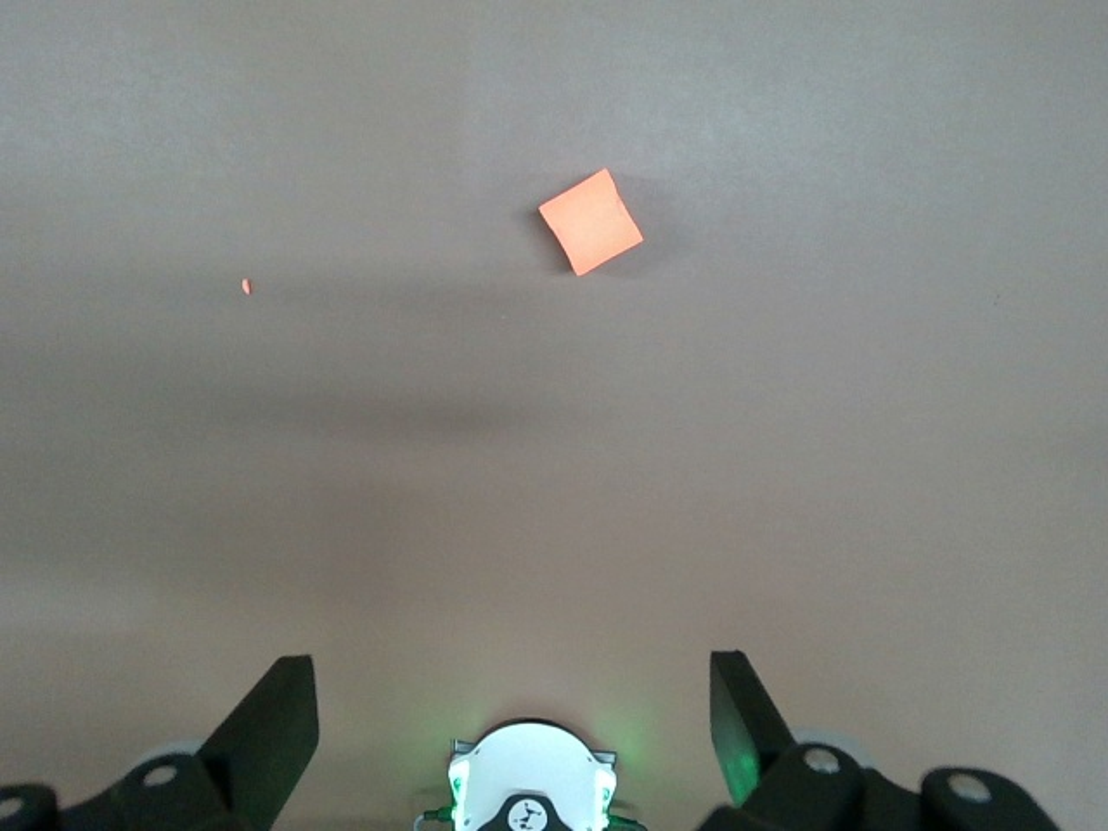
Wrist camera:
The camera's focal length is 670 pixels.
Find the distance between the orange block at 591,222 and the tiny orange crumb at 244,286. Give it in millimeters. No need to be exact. 314 mm
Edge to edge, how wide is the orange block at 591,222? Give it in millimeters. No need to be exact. 64 mm
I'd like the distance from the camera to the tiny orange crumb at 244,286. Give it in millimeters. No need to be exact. 598 mm
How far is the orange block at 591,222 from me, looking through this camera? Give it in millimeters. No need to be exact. 554 mm
